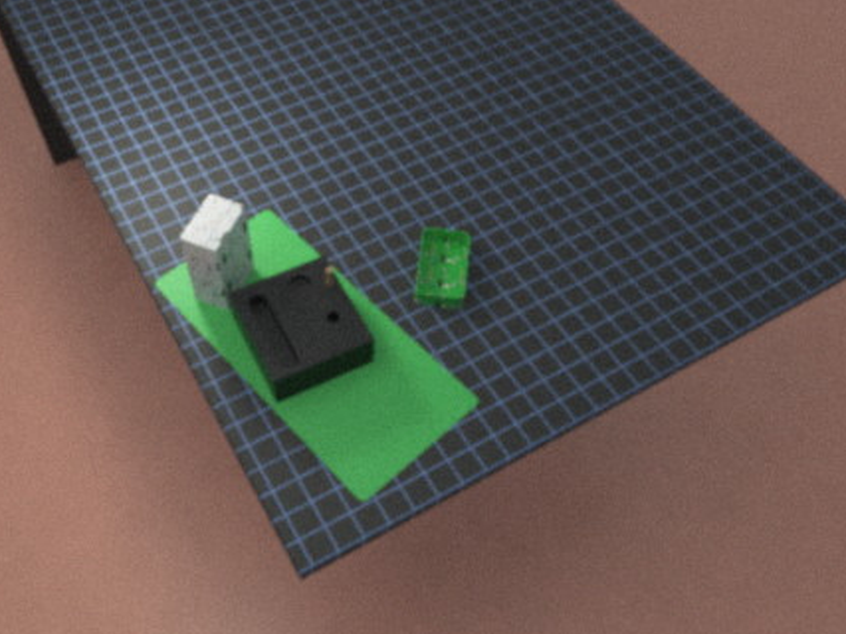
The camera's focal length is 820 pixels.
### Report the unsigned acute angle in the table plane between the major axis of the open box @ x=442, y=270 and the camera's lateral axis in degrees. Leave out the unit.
84

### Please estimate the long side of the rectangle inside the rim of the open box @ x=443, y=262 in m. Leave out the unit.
0.128

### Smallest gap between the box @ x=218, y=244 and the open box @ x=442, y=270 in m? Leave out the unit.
0.257

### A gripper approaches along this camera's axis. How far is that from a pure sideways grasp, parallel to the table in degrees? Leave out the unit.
56

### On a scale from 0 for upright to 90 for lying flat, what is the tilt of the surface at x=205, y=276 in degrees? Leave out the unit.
0

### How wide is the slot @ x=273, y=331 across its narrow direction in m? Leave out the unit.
0.028

